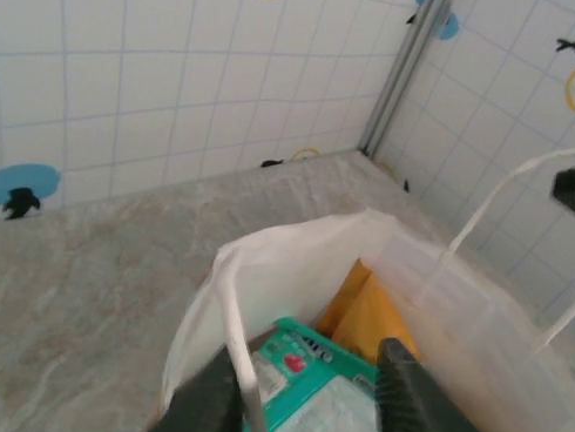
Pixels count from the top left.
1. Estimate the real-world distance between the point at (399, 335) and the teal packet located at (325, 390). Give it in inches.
2.3 inches
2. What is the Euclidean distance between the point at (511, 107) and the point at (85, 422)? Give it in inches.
28.3 inches
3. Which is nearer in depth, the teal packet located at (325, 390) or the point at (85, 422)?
the teal packet located at (325, 390)
